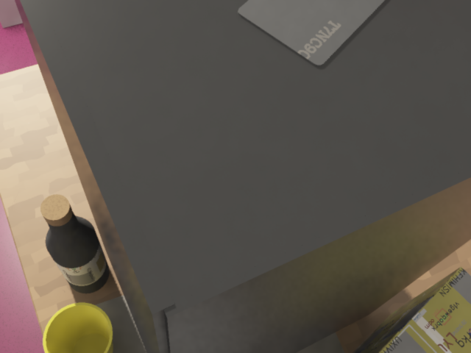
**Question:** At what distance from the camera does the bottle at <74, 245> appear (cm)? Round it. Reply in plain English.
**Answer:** In camera coordinates, the bottle at <74, 245> has a depth of 61 centimetres.

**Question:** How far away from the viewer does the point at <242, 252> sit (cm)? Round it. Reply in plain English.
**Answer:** The point at <242, 252> appears at a camera distance of 22 centimetres.

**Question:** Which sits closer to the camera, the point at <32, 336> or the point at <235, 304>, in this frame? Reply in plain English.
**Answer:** Comparing the point at <32, 336> and the point at <235, 304>, the smaller distance from the camera belongs to the point at <235, 304>.

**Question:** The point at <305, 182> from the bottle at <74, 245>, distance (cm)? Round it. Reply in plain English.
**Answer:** The distance of the point at <305, 182> from the bottle at <74, 245> is about 44 centimetres.

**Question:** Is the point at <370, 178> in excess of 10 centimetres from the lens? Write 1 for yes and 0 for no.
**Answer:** 1

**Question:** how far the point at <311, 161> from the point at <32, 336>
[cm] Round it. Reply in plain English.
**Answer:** Going straight from the point at <311, 161> to the point at <32, 336> covers 154 centimetres.

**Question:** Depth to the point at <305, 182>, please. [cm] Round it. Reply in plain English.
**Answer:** The distance from the camera to the point at <305, 182> is 23 centimetres.

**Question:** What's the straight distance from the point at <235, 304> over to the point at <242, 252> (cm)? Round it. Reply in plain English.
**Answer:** A string stretched from the point at <235, 304> to the point at <242, 252> would measure 4 centimetres.

